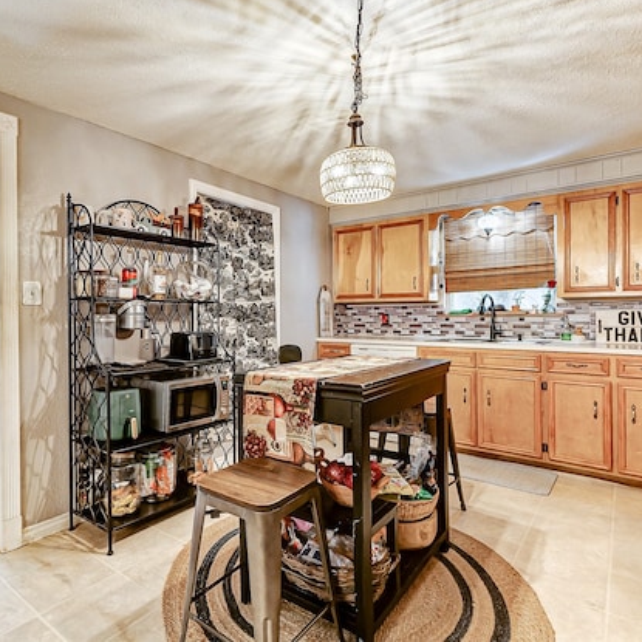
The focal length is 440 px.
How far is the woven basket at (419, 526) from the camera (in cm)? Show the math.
Edge pixels: (417, 499), (417, 550)
Real span ≈ 23.5 cm
Span in pixels = 550 - 499 = 51 px
Depth = focal length * real span / span in pixels = 440 * 23.5 / 51 = 202.7 cm
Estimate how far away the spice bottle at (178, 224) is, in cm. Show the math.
Edge pixels: (175, 206), (180, 238)
Real span ≈ 21.7 cm
Span in pixels = sqrt((180 - 175)^2 + (238 - 206)^2) = 32 px
Depth = focal length * real span / span in pixels = 440 * 21.7 / 32 = 298.4 cm
